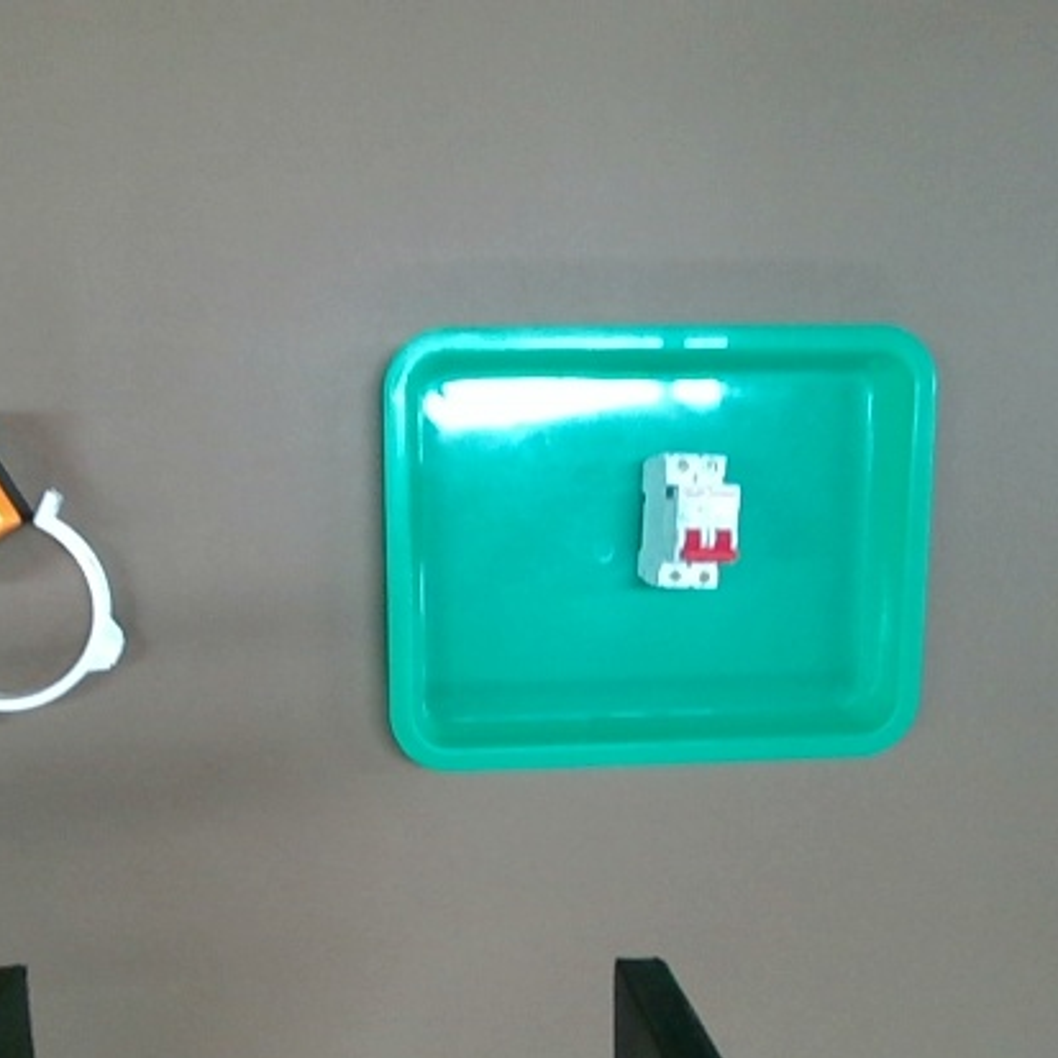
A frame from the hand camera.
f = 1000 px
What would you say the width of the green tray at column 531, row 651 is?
32.7 centimetres
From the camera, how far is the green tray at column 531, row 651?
62.7 centimetres
